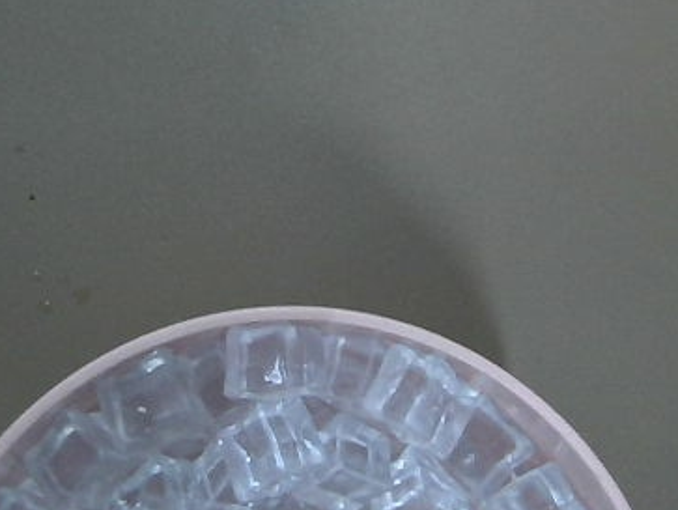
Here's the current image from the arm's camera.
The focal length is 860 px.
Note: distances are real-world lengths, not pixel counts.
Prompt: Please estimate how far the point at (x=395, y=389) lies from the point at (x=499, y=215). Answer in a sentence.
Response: The point at (x=499, y=215) lies at a distance from the point at (x=395, y=389) of about 4 in.

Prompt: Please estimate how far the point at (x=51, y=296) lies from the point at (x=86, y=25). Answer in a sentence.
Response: The point at (x=86, y=25) lies at a distance from the point at (x=51, y=296) of about 4 in.

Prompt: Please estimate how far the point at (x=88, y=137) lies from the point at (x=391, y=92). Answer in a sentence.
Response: The point at (x=391, y=92) lies at a distance from the point at (x=88, y=137) of about 4 in.

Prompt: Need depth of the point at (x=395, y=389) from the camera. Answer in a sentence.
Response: The photo places the point at (x=395, y=389) at a depth of 10 in.

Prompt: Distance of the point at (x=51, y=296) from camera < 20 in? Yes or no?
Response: Yes

